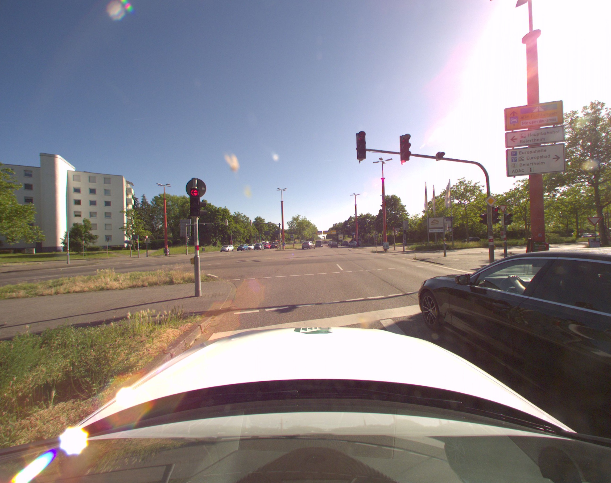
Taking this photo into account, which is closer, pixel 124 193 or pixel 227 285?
pixel 227 285

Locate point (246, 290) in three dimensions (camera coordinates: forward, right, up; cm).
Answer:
(751, -207, -163)

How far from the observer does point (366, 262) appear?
649 inches

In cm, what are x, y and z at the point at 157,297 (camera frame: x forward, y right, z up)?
(681, -453, -168)

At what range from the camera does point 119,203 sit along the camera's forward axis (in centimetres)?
5667

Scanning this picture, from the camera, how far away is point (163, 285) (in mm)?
9057

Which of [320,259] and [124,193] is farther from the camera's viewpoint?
[124,193]

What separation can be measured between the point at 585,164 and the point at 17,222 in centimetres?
7567

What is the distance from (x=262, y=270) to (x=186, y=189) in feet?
22.6

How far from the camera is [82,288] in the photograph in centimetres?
835

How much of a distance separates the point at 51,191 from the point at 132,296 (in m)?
64.5

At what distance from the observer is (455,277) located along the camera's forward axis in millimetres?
2974

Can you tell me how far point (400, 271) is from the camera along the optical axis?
1130 centimetres

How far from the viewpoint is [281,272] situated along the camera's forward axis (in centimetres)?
1203

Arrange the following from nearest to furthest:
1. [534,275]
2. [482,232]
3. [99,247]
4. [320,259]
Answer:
[534,275]
[320,259]
[99,247]
[482,232]

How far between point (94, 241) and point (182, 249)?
21429mm

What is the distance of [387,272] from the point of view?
11.0 m

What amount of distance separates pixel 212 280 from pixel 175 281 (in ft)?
4.62

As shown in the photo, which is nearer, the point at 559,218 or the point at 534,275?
the point at 534,275

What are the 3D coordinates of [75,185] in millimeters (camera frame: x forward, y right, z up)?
(52657, -53922, 12527)

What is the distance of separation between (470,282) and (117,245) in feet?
238

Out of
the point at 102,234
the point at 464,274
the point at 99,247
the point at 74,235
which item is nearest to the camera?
the point at 464,274

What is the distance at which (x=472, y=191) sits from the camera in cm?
3585
